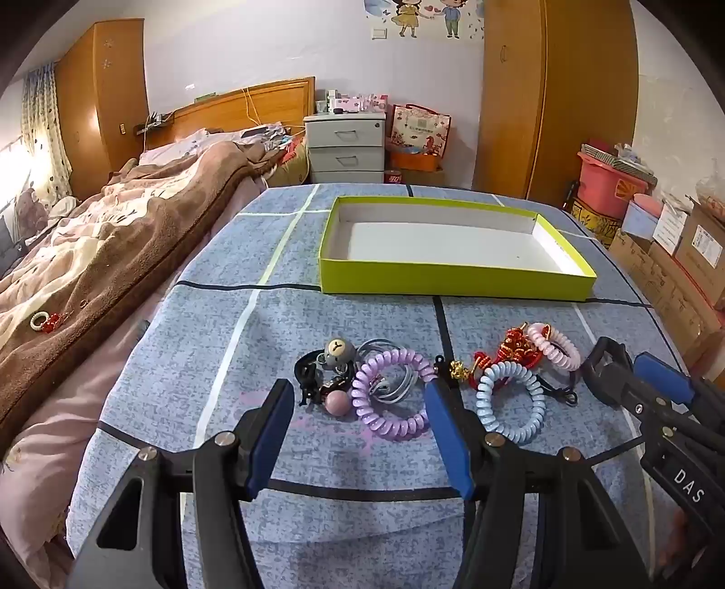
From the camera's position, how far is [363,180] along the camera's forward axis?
1.330 meters

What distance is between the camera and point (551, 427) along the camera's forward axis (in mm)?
139

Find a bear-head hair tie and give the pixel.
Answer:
[339,353]

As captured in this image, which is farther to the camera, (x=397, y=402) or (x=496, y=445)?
(x=397, y=402)

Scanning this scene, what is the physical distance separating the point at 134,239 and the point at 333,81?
155.7 cm

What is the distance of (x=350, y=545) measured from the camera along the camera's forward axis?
0.098 meters

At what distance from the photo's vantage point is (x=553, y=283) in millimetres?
212

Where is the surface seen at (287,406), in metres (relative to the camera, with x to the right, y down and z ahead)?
(-0.028, 0.038, 0.106)

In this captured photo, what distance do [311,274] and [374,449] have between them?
0.168m

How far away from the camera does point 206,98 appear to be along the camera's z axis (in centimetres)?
129.6

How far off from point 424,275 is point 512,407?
0.120m

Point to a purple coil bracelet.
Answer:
(391, 394)

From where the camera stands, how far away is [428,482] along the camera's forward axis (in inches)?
4.81

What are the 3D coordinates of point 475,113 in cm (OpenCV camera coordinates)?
(74.4, -126.8, 132.8)

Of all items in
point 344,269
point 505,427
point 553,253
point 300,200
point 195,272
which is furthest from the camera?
point 300,200

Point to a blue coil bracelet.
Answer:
[512,403]

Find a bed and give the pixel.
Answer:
(112, 235)

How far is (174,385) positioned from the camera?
0.163 m

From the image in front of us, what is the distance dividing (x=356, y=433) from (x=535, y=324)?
154 millimetres

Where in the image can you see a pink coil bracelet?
(554,347)

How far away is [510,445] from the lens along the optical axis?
2.75 inches

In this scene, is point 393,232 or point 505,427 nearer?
point 505,427

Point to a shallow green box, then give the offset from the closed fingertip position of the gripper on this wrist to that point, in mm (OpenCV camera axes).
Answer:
[453, 275], offset (77, -64, 84)
